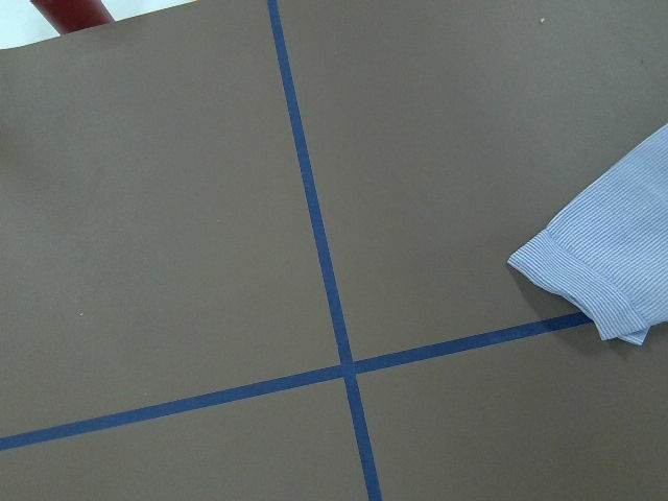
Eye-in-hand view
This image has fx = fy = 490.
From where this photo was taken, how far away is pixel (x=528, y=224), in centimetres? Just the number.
40.6
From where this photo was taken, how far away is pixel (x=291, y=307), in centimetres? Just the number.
40.6
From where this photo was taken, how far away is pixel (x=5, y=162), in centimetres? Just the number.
46.8
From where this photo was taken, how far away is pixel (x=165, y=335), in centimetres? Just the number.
40.9
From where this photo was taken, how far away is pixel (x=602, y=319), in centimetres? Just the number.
36.0
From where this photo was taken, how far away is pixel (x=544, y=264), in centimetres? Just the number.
38.5
